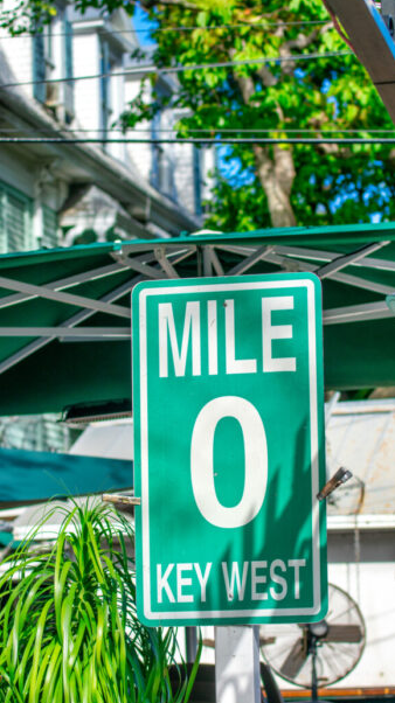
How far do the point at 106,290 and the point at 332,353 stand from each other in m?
1.67

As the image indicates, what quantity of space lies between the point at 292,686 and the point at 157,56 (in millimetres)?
9335

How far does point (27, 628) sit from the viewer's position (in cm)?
307

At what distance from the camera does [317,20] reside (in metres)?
13.5

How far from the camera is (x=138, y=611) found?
2.55m

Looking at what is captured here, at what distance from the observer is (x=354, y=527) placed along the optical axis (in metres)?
10.6

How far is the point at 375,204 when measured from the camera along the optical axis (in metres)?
17.2

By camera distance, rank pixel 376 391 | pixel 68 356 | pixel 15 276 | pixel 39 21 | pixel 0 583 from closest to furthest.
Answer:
1. pixel 0 583
2. pixel 15 276
3. pixel 68 356
4. pixel 376 391
5. pixel 39 21

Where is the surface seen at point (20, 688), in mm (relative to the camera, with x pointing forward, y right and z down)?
(2847, -486, 925)

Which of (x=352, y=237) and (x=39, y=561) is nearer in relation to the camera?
(x=39, y=561)

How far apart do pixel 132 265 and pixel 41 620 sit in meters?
2.36

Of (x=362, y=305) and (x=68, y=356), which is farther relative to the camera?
(x=68, y=356)

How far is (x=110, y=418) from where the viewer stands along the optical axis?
7.10 m

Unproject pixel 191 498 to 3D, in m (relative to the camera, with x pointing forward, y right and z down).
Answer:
(2.55, -0.02, 0.36)

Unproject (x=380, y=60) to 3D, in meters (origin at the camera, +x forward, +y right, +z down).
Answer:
(2.81, 0.50, -0.79)

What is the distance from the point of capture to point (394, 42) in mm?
3034

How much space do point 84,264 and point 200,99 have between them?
11.2 m

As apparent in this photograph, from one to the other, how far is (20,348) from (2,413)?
3.99 ft

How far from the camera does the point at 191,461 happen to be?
2562 mm

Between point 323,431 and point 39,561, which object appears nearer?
point 323,431

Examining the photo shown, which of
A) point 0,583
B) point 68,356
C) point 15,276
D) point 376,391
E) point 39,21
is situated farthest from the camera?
point 39,21

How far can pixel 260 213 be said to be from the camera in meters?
17.4

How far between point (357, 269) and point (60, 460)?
319 cm
